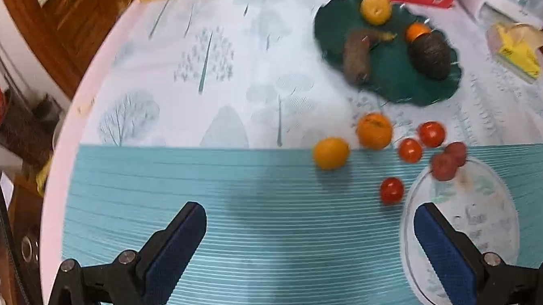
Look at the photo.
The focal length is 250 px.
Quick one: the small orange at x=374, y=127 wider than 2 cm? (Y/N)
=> Y
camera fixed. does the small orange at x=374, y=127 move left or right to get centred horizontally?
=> left
